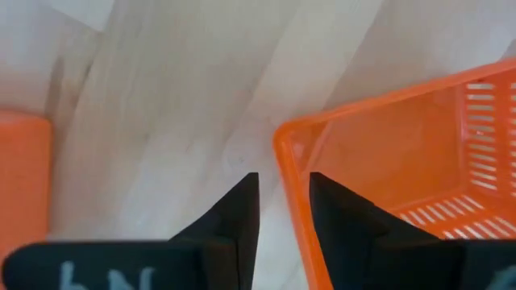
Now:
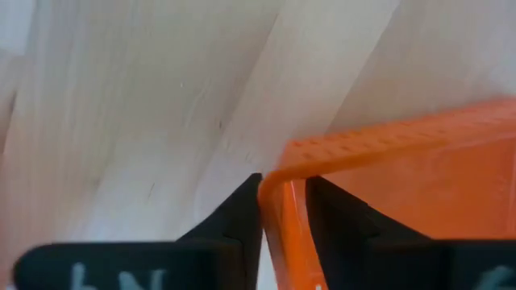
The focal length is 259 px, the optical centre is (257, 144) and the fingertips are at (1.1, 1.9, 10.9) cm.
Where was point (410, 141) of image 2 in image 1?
[388, 100]
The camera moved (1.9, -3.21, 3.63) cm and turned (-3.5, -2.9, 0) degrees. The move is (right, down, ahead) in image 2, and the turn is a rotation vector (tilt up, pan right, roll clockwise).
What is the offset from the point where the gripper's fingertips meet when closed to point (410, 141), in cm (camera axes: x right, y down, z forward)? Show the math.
In image 1: (388, 100)
Lens distortion: small
With the camera's turn undone = (388, 100) rotated by (3.5, 2.9, 0) degrees = (407, 82)
Parallax in y = 82 - 141 = -59 px
Pixels from centre = 82 - 144 = -62 px
Depth = (focal length · move down - pixels from centre · move ahead) / parallax = (259 · (-3.21) - (-62) · 3.63) / (-59) = (-831.39 - (-225.06)) / (-59) = -606.33 / (-59) = 10.3 cm
Right of the camera = (x - centre x) · depth / focal length = (410 - 257) · 10.3 / 259 = 6.1 cm
Down from the camera = (y - centre y) · depth / focal length = (141 - 144) · 10.3 / 259 = -0.1 cm
Offset = (right, down, depth) - fingertips = (6.1, -0.1, 10.3) - (1.1, 1.9, 10.9) = (5.0, -2.0, -0.6) cm
Would the fingertips close on that exact spot? no
